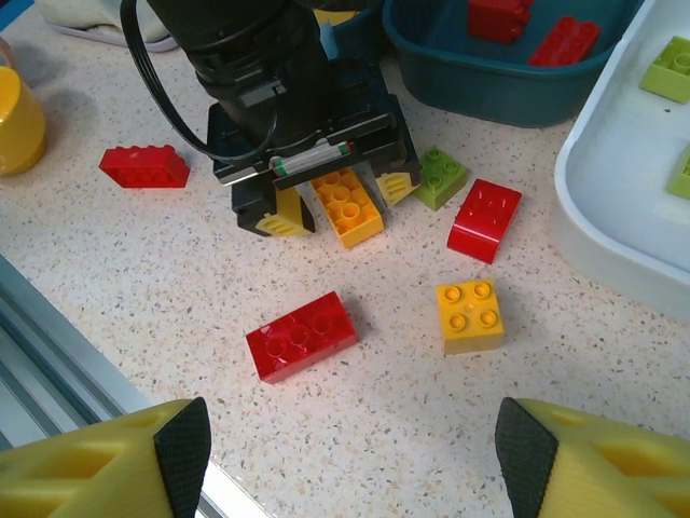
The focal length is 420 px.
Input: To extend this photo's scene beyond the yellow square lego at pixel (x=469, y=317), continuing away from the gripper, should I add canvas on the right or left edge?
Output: right
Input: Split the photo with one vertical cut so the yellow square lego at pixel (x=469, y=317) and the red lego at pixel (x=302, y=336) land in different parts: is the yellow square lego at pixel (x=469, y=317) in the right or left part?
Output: right
